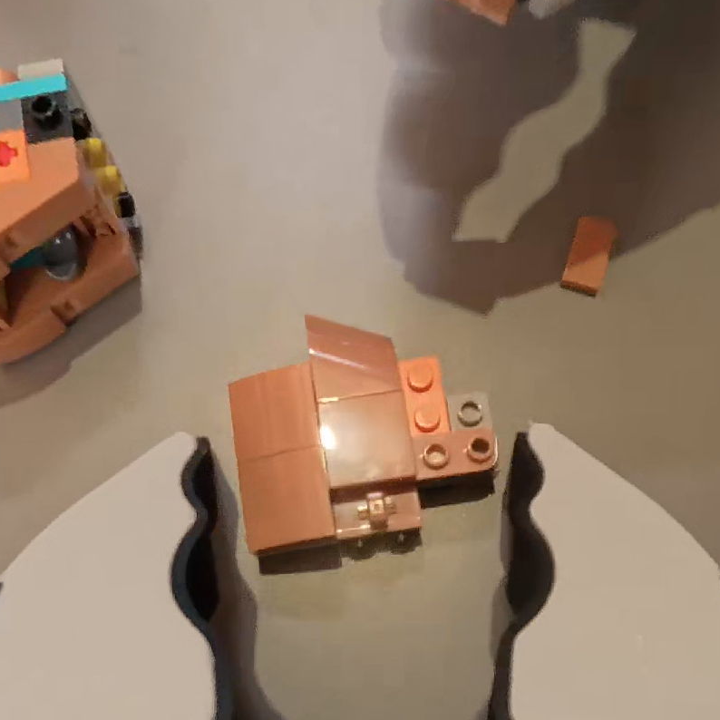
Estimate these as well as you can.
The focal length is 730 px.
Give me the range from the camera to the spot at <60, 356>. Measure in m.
Along the camera's viewing axis, the spot at <60, 356> is 0.154 meters out.
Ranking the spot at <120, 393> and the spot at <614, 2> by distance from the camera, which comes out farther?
Seen from the camera, of the spot at <120, 393> and the spot at <614, 2> the further one is the spot at <614, 2>.
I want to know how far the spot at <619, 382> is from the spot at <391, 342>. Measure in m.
The direct distance between the spot at <619, 382> and the spot at <391, 342> works out to 0.047 meters.
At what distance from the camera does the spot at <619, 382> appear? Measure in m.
The distance from the camera to the spot at <619, 382> comes out to 0.149 meters.
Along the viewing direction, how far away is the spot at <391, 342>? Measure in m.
The spot at <391, 342> has a depth from the camera of 0.154 meters.
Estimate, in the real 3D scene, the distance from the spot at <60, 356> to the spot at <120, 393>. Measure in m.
The spot at <60, 356> and the spot at <120, 393> sit about 0.015 meters from each other.
